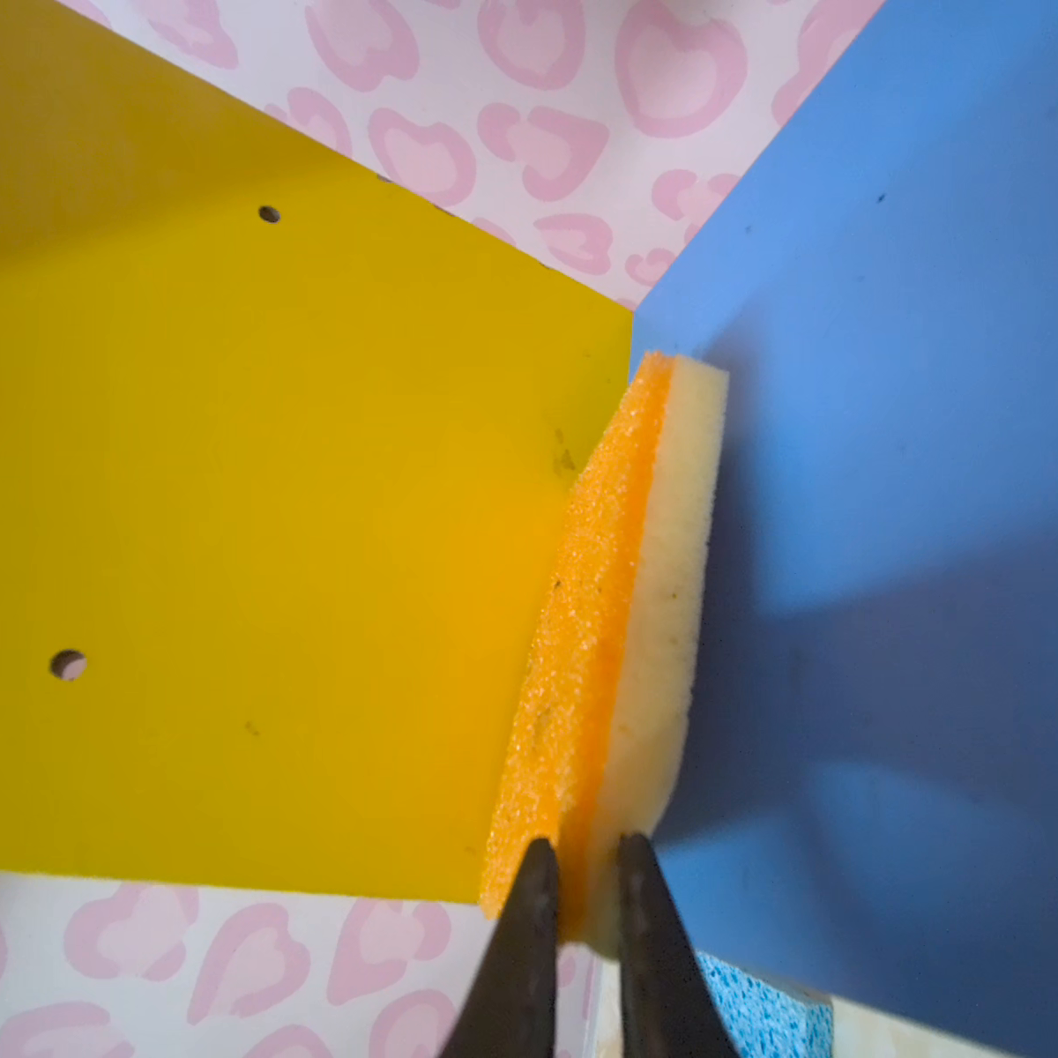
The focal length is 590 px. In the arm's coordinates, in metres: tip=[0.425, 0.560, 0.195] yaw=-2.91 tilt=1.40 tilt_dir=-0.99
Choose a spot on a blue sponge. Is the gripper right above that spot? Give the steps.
Blue sponge: at (775, 1023)
Where the gripper would land: (763, 894)
Offset right in the image ≈ -0.143 m (measured in the arm's xy plane; from this camera angle, the point appears right of the landing spot)
Offset up in the image ≈ -0.006 m
Image right, in the arm's axes = (cos(yaw), sin(yaw)) = (cos(-2.91), sin(-2.91)) = (-0.973, -0.230)
Image up, in the arm's axes = (-sin(yaw), cos(yaw)) = (0.230, -0.973)
Move = offset right × image right + offset up × image up = -0.143 × (-0.973, -0.230) + (-0.006) × (0.230, -0.973) = (0.138, 0.039) m
New position = tip + move = (0.425, 0.560) + (0.138, 0.039) = (0.563, 0.599) m
Length of the move = √(0.138² + 0.039²) = 0.143 m
Lined up (within 0.02 m)? 0.143 ≥ 0.02, so no
